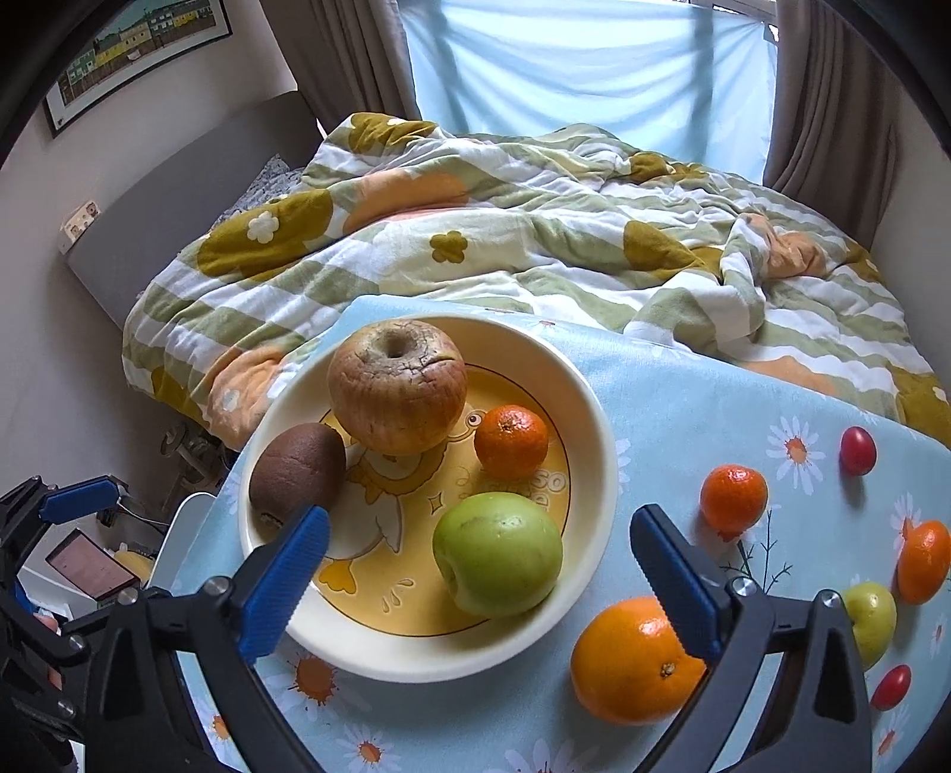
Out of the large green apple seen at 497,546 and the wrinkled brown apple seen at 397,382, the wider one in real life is the wrinkled brown apple.
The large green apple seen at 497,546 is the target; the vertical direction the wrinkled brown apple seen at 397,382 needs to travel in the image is down.
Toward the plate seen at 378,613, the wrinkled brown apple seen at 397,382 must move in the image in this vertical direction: down.
